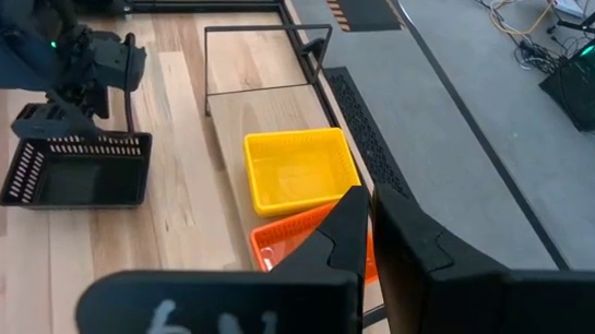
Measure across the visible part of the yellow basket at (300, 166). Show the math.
Physical size: about 12.0 cm
Edges: (296, 131), (308, 208)
Apparent size = sqrt((308 - 296)^2 + (208 - 131)^2) = 78 px
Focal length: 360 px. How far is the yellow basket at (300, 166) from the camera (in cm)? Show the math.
Depth = focal length * physical size / apparent size = 360 * 12.0 / 78 = 55.4 cm
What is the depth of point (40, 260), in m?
0.45
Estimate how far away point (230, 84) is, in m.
0.68
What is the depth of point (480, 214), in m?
1.83
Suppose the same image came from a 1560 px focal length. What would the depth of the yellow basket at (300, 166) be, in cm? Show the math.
Depth = focal length * physical size / apparent size = 1560 * 12.0 / 78 = 240.0 cm
